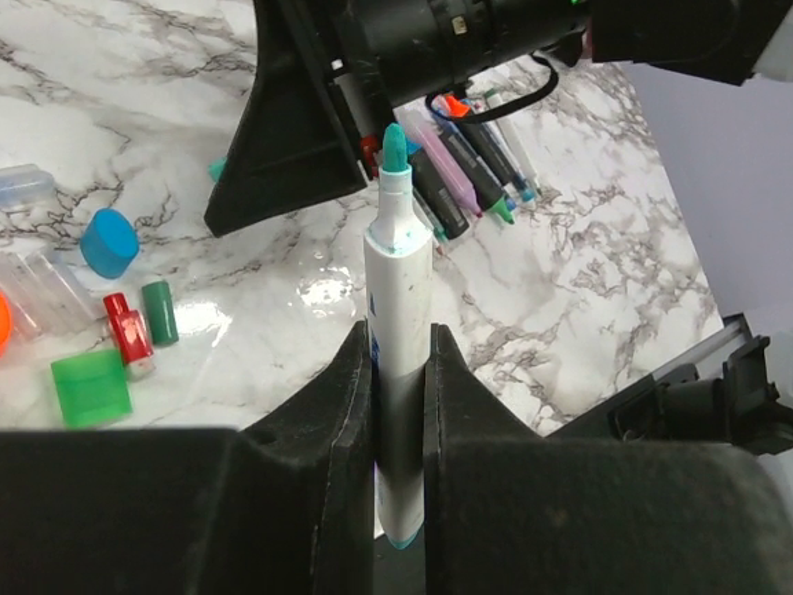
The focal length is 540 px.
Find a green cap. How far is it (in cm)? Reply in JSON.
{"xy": [88, 380], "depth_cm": 23.4}
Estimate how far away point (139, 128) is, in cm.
29.3
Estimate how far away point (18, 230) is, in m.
0.24
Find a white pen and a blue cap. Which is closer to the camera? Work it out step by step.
White pen: at (397, 243), depth: about 9.2 cm
Blue cap: at (110, 244), depth: about 23.9 cm
Compare the depths: 9.2 < 23.9
Closer to the camera: white pen
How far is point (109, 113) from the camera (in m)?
0.28
